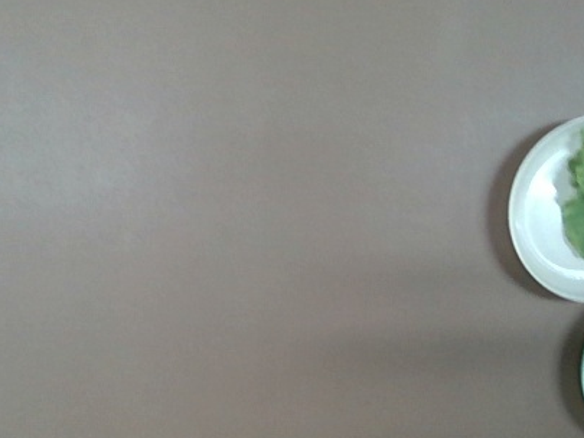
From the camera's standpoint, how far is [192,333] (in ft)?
1.985

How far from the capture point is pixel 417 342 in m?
0.627

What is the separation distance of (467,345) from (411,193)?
0.182 meters

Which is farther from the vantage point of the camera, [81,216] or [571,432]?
[571,432]

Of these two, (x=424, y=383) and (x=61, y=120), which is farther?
(x=424, y=383)

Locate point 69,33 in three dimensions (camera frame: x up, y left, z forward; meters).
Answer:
(0.194, 0.233, 0.587)

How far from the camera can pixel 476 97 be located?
625 mm

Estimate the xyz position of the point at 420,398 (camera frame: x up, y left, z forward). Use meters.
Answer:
(-0.204, -0.145, 0.629)

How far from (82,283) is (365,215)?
31.7 cm

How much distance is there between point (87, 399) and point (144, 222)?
211 mm

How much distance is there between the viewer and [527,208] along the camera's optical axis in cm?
61.9

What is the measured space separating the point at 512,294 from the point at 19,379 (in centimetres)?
56.0

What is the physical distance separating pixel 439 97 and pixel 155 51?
305 mm

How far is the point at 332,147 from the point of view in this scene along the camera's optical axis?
0.613 metres

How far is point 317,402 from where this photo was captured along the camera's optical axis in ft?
2.030

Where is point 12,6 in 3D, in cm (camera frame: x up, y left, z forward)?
(22.1, 29.2, 58.1)

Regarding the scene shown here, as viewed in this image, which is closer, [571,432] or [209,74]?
[209,74]

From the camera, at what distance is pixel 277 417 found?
2.018 feet

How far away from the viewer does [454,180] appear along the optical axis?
62.5 cm

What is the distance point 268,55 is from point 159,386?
379 mm

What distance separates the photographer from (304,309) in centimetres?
61.5
